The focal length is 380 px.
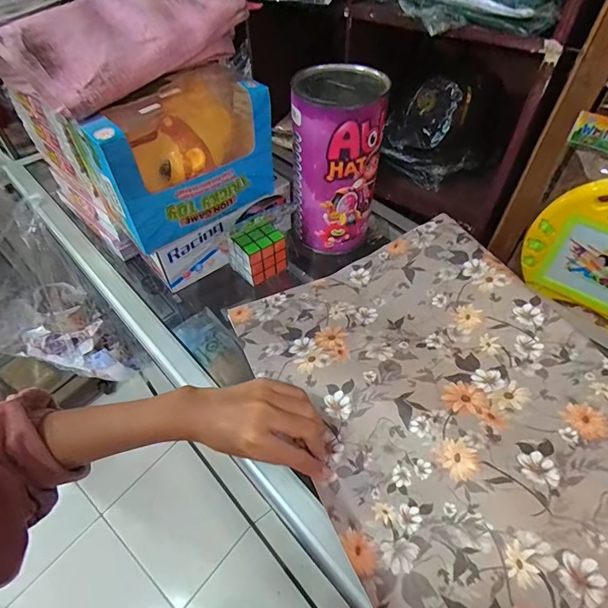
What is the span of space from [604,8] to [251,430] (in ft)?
2.099

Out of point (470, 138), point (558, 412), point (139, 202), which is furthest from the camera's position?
point (470, 138)

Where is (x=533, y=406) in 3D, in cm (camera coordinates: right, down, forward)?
(19.2, 8.6, 32.2)

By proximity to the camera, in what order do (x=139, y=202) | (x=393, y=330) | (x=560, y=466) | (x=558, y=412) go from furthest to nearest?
(x=393, y=330) > (x=139, y=202) > (x=558, y=412) > (x=560, y=466)

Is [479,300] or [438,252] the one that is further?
[438,252]

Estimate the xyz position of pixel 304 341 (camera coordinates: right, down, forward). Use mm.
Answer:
(1, 39, 406)

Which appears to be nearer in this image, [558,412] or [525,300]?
[558,412]

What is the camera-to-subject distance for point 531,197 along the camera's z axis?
653 mm

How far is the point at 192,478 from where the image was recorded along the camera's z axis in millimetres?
1248

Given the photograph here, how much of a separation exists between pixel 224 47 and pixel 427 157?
55.7 centimetres

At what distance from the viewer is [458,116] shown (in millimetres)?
799

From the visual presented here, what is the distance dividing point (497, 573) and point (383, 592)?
0.081 meters

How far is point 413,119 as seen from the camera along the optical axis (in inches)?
32.75

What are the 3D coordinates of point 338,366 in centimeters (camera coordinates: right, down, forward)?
(3.3, 6.1, 37.3)

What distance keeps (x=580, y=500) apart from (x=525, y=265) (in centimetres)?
51.8

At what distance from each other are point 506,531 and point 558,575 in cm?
3.4

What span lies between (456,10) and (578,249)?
16.37 inches

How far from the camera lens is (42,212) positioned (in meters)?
0.557

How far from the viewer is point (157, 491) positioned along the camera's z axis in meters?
1.231

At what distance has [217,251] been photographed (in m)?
0.473

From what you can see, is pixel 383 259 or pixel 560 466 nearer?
pixel 560 466

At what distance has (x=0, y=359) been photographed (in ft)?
3.386

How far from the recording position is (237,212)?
45.8cm
